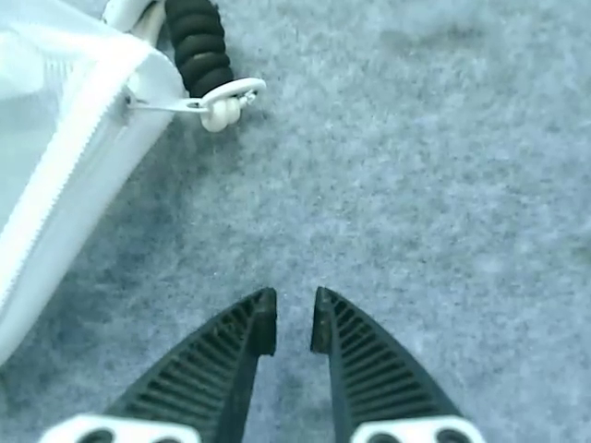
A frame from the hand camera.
From the lens, the point at (121,276) is about 0.144 meters away.
Going straight from the point at (393,174) to the point at (335,309) covers 0.051 meters.
The camera sees the point at (393,174) at a depth of 0.139 meters.
The point at (332,334) lies at roughly 0.105 meters from the camera.
In camera coordinates, the point at (309,120) has a depth of 0.144 meters.
From the camera's viewpoint, the closer of the point at (335,309) and the point at (49,367) is the point at (335,309).
From the lens, the point at (351,266) is about 0.136 meters away.
A string stretched from the point at (49,367) to the point at (351,266) would measure 0.109 meters.
